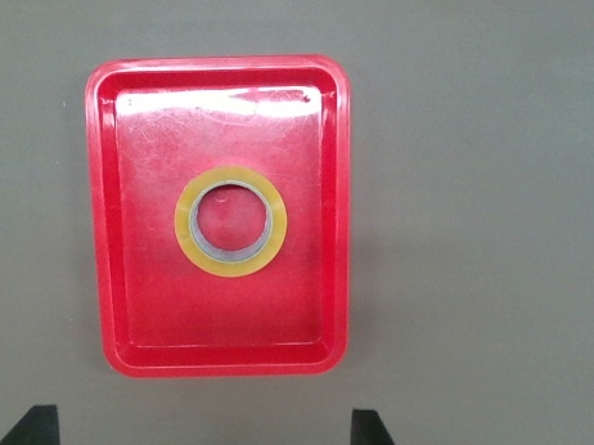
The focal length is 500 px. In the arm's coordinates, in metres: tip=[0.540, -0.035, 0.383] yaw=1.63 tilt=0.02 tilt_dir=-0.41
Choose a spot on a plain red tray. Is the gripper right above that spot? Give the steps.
Plain red tray: pixel (109, 225)
Going straight down, the gripper lands at: (232, 247)
Error right in the image ≈ -0.128 m
Error up in the image ≈ 0.028 m
Image right, in the arm's axes = (cos(yaw), sin(yaw)) = (cos(1.63), sin(1.63)) = (-0.059, 0.998)
Image up, in the arm's axes = (-sin(yaw), cos(yaw)) = (-0.998, -0.059)
Move = error right × image right + error up × image up = -0.128 × (-0.059, 0.998) + 0.028 × (-0.998, -0.059) = (-0.020, -0.129) m
Goal = tip + move = (0.540, -0.035) + (-0.020, -0.129) = (0.520, -0.164) m
Distance to move = √((-0.020)² + (-0.129)²) = 0.131 m
Lined up (within 0.02 m)? 0.131 ≥ 0.02, so no
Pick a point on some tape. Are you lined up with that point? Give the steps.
Tape: pixel (230, 221)
Going straight down, the gripper lands at: (232, 247)
Error right in the image ≈ -0.001 m
Error up in the image ≈ 0.028 m
Image right, in the arm's axes = (cos(yaw), sin(yaw)) = (cos(1.63), sin(1.63)) = (-0.059, 0.998)
Image up, in the arm's axes = (-sin(yaw), cos(yaw)) = (-0.998, -0.059)
Move = error right × image right + error up × image up = -0.001 × (-0.059, 0.998) + 0.028 × (-0.998, -0.059) = (-0.028, -0.003) m
Goal = tip + move = (0.540, -0.035) + (-0.028, -0.003) = (0.512, -0.038) m
Distance to move = √((-0.028)² + (-0.003)²) = 0.028 m
Lined up (within 0.02 m)? 0.028 ≥ 0.02, so no
